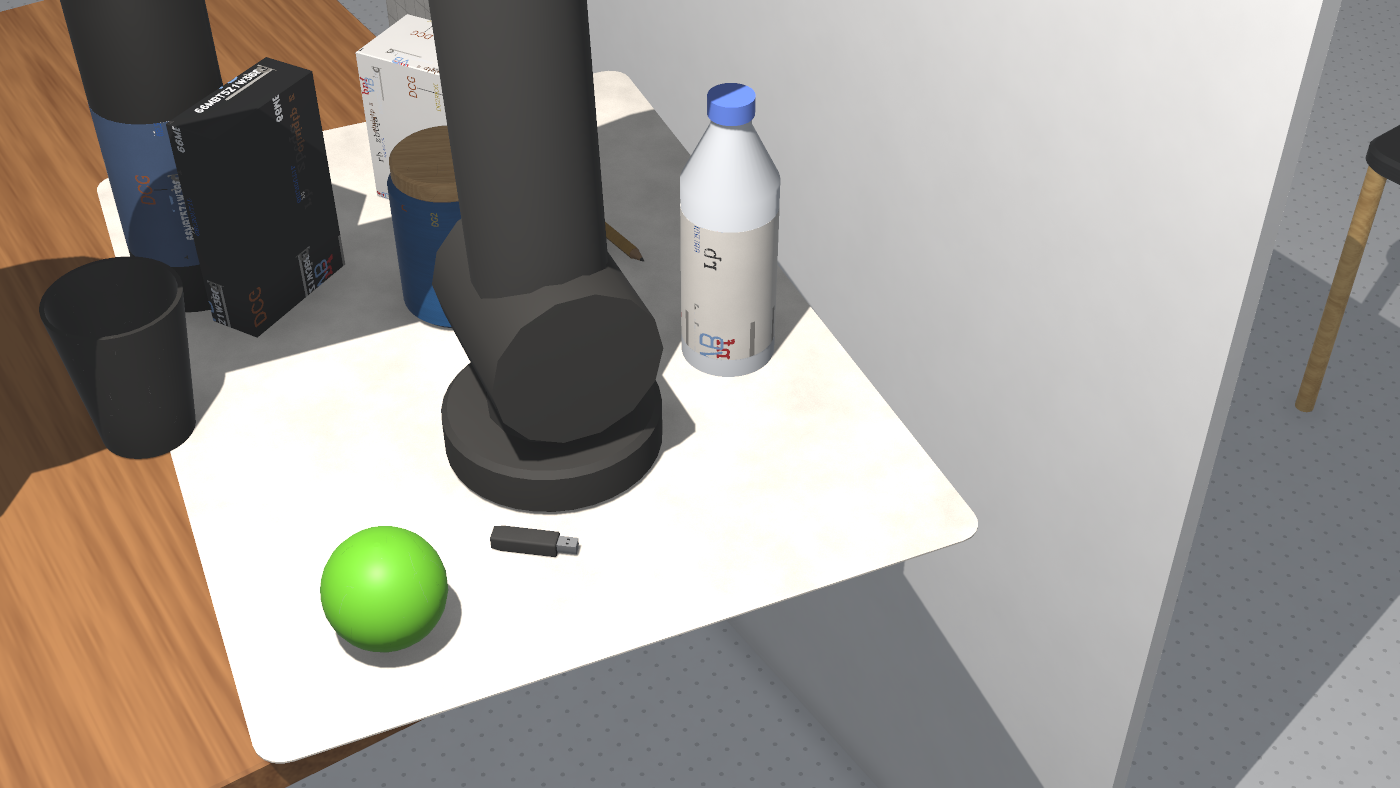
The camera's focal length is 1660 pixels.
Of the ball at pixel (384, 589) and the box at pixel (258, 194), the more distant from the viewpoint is the box.
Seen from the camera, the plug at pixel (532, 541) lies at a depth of 99.5 cm.
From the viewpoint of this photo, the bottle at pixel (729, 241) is 105.6 cm away.
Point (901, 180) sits 149.8 cm from the camera.
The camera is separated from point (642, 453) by 103.6 cm.
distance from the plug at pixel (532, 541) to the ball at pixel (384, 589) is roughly 12.1 cm
